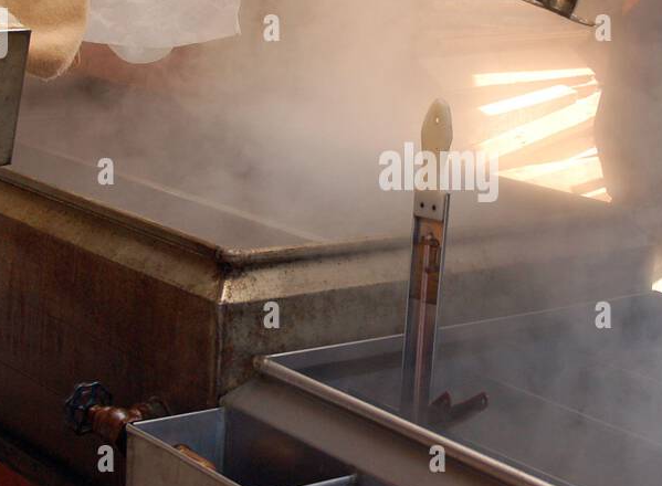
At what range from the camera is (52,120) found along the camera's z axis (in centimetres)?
305

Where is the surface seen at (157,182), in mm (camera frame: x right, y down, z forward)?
(-322, -113, 2323)

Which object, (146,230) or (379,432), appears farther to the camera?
(146,230)

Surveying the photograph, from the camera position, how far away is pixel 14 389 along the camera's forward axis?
7.07ft

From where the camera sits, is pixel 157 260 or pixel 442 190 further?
pixel 157 260

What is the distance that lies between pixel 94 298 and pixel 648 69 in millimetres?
1325

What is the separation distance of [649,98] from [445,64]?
1.54 m

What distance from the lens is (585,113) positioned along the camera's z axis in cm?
445

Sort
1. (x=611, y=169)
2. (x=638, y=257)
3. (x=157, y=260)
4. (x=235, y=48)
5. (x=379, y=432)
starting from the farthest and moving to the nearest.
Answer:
(x=235, y=48) > (x=611, y=169) > (x=638, y=257) > (x=157, y=260) > (x=379, y=432)

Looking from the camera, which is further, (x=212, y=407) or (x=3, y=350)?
(x=3, y=350)

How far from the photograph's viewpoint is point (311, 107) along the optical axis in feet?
11.2

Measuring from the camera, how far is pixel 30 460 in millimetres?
2045

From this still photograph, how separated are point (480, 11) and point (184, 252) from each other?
2762mm

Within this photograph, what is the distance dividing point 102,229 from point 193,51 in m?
1.97

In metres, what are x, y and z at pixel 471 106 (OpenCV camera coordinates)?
(0.48, -0.46, 4.14)

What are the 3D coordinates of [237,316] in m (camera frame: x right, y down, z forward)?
(-0.13, 0.10, 1.67)

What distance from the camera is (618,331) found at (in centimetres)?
200

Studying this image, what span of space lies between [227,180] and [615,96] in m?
0.87

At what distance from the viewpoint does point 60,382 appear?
6.70 ft

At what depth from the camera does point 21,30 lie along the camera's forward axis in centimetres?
137

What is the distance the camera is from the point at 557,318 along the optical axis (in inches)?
77.4

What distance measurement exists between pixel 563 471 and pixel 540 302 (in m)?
0.45

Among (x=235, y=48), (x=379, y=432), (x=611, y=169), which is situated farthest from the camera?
(x=235, y=48)
